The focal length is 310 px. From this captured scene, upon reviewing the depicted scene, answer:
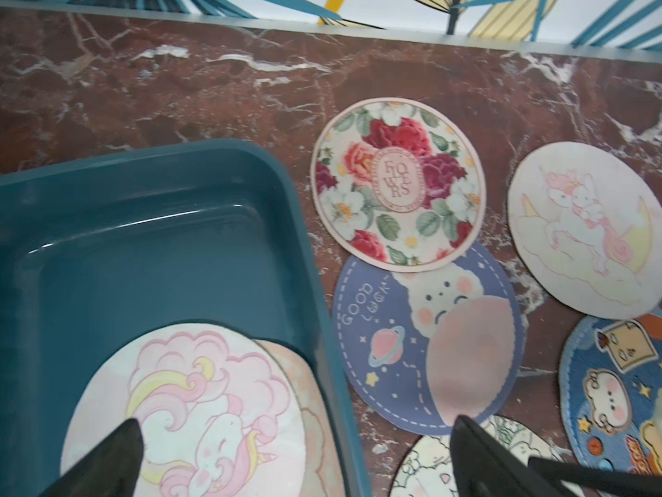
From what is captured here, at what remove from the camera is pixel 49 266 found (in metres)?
0.23

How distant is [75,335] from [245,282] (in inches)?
5.51

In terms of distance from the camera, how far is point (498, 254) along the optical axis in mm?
330

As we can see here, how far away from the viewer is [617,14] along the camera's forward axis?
417mm

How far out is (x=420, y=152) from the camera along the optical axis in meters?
0.34

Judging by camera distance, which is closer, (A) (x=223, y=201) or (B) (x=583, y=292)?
(A) (x=223, y=201)

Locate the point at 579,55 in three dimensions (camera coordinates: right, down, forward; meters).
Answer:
(0.296, -0.218, 0.417)

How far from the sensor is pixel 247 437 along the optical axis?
0.23 meters

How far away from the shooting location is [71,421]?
21.2cm

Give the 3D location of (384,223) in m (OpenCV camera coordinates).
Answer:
(0.049, -0.022, 0.308)

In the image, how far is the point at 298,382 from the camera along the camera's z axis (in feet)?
0.80

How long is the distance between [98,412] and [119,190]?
0.16 metres

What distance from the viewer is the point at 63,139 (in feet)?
0.88

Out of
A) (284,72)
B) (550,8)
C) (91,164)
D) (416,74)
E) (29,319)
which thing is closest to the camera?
(91,164)

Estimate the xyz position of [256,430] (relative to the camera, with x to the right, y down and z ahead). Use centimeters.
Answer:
(-5.8, 13.0, 23.2)

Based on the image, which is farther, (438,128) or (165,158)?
(438,128)

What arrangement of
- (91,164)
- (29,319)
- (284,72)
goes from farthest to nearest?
(284,72) → (29,319) → (91,164)

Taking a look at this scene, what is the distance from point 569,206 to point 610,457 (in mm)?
220

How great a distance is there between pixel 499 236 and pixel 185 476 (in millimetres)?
341

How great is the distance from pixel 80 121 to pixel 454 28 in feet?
1.42

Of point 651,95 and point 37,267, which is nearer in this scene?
point 37,267

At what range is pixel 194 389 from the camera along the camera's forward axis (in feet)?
0.75

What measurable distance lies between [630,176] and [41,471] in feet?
1.99
